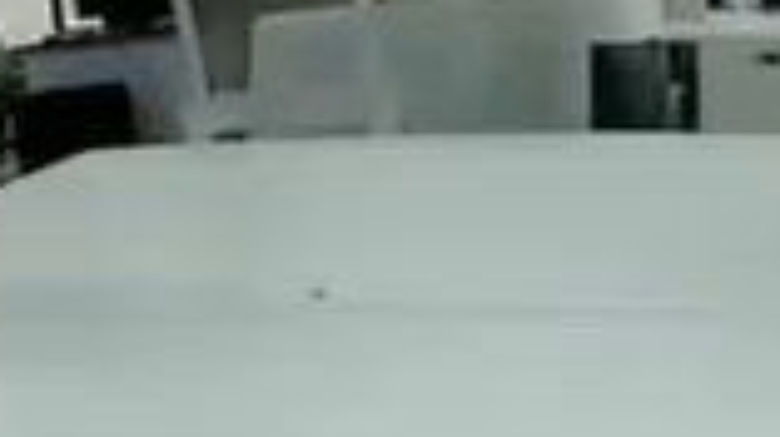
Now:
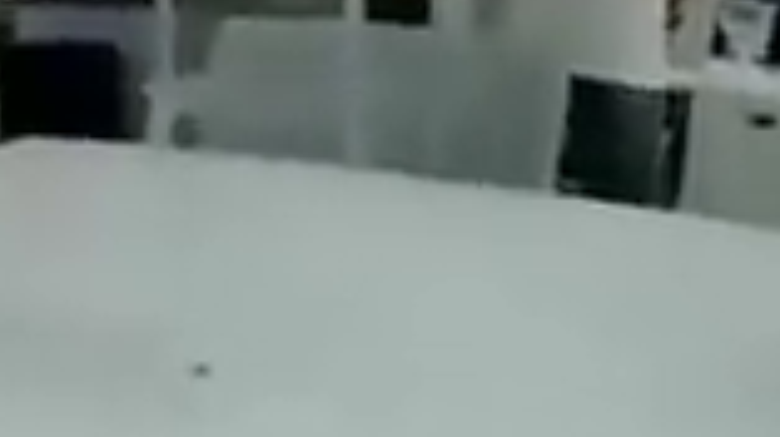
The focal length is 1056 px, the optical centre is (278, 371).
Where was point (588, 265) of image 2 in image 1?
[634, 181]
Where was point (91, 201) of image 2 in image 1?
[165, 190]
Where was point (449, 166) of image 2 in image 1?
[487, 124]
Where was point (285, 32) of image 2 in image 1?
[316, 26]
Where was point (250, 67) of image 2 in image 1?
[283, 68]
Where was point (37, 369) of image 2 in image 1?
[166, 315]
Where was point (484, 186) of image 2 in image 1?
[524, 133]
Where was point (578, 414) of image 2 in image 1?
[660, 287]
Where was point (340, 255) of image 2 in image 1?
[410, 201]
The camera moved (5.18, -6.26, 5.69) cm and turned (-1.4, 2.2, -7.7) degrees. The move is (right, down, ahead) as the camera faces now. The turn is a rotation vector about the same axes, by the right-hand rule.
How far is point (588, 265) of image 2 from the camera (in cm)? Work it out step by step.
In image 1: (634, 181)
Lens distortion: too large to triangulate
Depth ≈ 86.9 cm
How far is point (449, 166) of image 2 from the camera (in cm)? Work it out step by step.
In image 1: (487, 124)
Lens distortion: too large to triangulate
Depth ≈ 118.9 cm
